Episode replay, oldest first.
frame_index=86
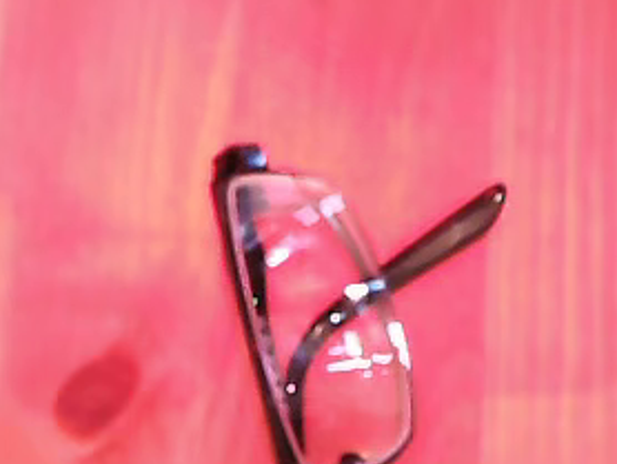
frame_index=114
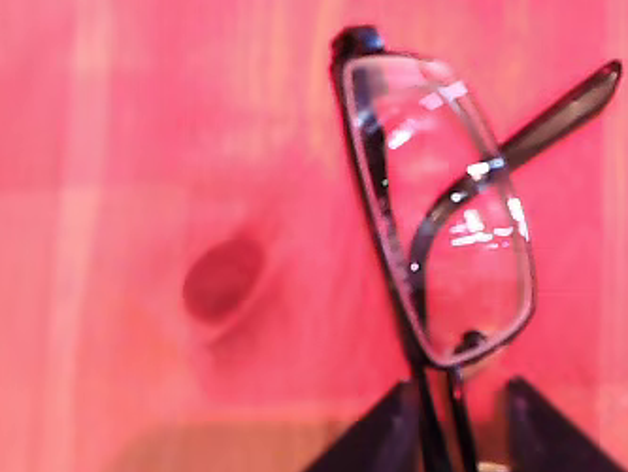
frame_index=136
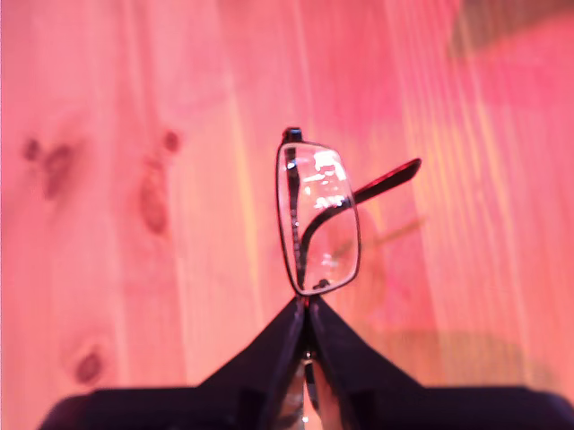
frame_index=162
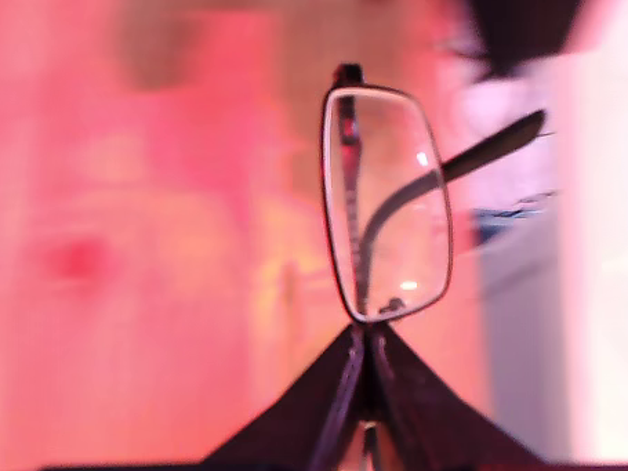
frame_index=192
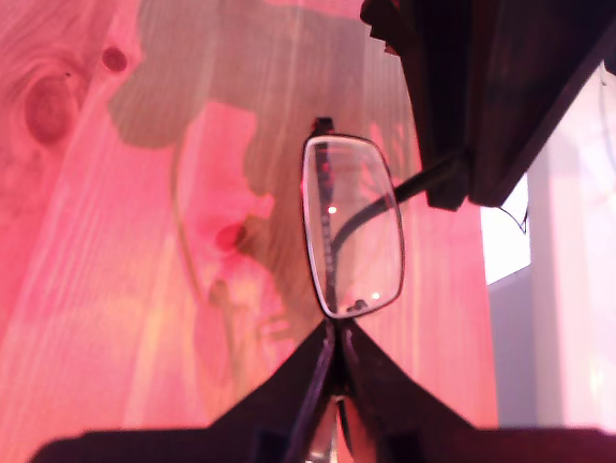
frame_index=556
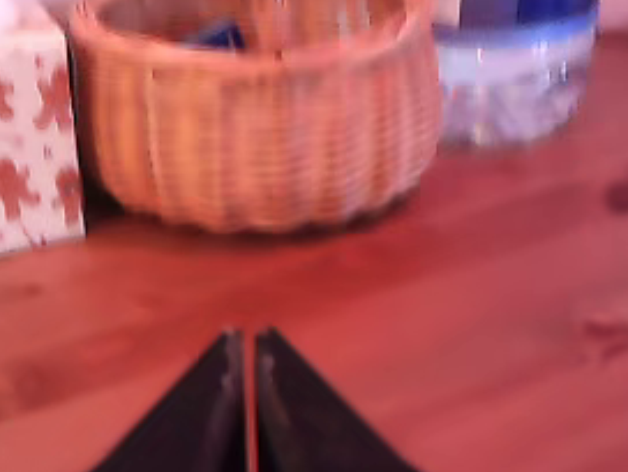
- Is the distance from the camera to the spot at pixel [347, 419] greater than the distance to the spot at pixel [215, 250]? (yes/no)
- No.
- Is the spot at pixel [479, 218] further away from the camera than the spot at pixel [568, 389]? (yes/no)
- Yes.
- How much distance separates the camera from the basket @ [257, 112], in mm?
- The depth of the basket @ [257, 112] is 548 millimetres.
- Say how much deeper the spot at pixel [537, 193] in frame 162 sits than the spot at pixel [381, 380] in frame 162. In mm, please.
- Along the viewing axis, the spot at pixel [537, 193] in frame 162 lies beyond the spot at pixel [381, 380] in frame 162 by 192 millimetres.
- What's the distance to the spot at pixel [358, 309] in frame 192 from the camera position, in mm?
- By my estimate, the spot at pixel [358, 309] in frame 192 is 133 millimetres from the camera.
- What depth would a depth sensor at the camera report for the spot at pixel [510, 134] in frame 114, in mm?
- The distance from the camera to the spot at pixel [510, 134] in frame 114 is 146 millimetres.
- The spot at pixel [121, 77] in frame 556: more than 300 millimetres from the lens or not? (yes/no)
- Yes.
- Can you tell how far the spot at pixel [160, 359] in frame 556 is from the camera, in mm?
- The distance from the camera to the spot at pixel [160, 359] in frame 556 is 519 millimetres.
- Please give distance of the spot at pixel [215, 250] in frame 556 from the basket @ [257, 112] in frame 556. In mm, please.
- The vector from the spot at pixel [215, 250] in frame 556 to the basket @ [257, 112] in frame 556 has a length of 96 millimetres.
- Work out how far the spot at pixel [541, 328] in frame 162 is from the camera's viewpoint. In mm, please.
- The estimated depth of the spot at pixel [541, 328] in frame 162 from the camera is 282 millimetres.
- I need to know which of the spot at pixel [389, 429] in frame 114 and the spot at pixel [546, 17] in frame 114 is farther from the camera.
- Looking at the spot at pixel [389, 429] in frame 114 and the spot at pixel [546, 17] in frame 114, the one further back is the spot at pixel [546, 17] in frame 114.
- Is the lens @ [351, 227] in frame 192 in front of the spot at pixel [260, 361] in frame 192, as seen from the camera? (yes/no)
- Yes.
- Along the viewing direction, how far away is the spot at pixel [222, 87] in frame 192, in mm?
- The distance between the camera and the spot at pixel [222, 87] in frame 192 comes out to 257 millimetres.
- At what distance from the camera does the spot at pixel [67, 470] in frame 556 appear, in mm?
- By my estimate, the spot at pixel [67, 470] in frame 556 is 454 millimetres from the camera.
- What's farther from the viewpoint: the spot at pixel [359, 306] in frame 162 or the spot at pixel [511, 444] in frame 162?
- Of the spot at pixel [359, 306] in frame 162 and the spot at pixel [511, 444] in frame 162, the one farther from the camera is the spot at pixel [359, 306] in frame 162.
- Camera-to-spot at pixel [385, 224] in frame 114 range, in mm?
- The z-distance from the camera to the spot at pixel [385, 224] in frame 114 is 147 millimetres.
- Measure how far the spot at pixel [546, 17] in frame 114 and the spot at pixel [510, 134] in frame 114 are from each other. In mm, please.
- The real-world distance between the spot at pixel [546, 17] in frame 114 and the spot at pixel [510, 134] in frame 114 is approximately 22 millimetres.
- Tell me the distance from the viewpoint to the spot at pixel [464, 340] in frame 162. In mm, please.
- From where the picture was taken, the spot at pixel [464, 340] in frame 162 is about 269 millimetres away.
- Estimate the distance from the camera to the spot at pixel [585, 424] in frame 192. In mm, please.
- The spot at pixel [585, 424] in frame 192 appears at a camera distance of 279 millimetres.
